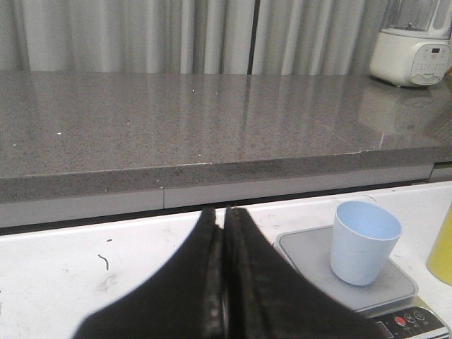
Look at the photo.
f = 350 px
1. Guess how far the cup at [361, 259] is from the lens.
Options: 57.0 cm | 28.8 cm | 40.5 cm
40.5 cm
